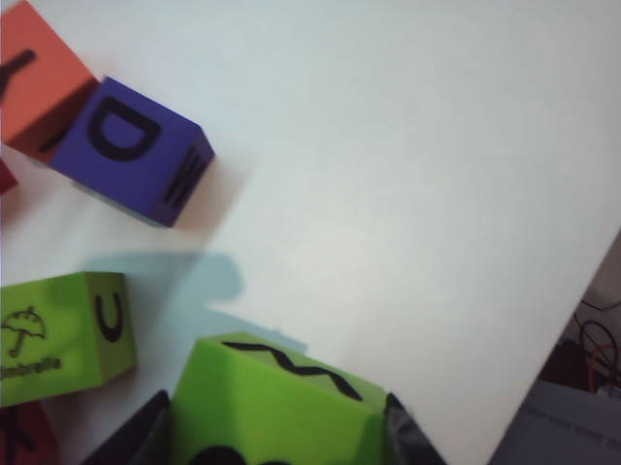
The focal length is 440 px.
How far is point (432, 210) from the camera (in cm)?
26.3
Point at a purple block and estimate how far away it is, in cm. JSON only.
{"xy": [130, 149], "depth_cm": 20.1}
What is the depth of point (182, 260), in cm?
24.7
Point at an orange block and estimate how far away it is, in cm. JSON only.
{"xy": [46, 82], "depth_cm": 20.0}
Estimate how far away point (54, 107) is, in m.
0.205
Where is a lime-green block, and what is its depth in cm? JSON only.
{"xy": [68, 338], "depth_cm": 19.2}
